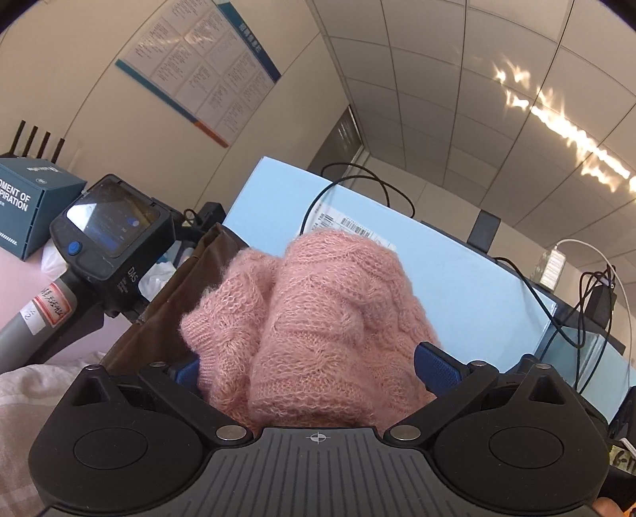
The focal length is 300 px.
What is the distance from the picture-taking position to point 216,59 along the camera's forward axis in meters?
1.455

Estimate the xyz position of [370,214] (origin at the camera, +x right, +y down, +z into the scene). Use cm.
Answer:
(6.4, -7.5, 36.7)

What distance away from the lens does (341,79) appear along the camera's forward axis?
2.628 m

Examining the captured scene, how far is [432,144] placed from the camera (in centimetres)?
294.8

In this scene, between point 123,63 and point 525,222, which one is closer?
point 123,63

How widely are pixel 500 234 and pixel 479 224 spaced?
3889 millimetres

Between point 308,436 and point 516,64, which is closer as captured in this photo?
point 308,436

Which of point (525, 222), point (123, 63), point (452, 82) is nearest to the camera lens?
point (123, 63)

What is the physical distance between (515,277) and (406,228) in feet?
0.481

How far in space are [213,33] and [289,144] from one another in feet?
4.625

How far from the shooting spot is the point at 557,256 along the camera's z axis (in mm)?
330

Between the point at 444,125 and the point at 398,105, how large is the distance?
51.2 cm

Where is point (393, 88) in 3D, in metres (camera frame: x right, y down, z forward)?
(0.694, -1.749, 2.348)

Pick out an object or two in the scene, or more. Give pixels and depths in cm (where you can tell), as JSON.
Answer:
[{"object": "notice board", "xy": [199, 68], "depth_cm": 139.8}, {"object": "teal box", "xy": [28, 207]}, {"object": "fuzzy pink cable-knit sweater", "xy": [318, 318]}, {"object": "brown garment", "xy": [175, 314]}]

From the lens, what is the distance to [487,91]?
165.7cm

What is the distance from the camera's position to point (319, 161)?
3.246 m

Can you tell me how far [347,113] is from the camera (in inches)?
124.24

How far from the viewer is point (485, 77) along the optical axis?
1.539 meters
